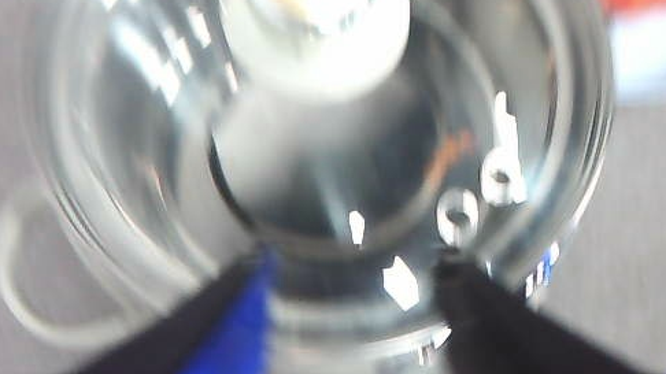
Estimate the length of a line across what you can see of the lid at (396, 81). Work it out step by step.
True size: about 24.8 cm
Opposite edges: (34, 58), (610, 96)
Size in pixels = sqrt((610 - 34)^2 + (96 - 58)^2) = 577 px
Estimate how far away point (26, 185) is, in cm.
39.4
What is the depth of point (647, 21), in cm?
42.8
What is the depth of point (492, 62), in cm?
33.3
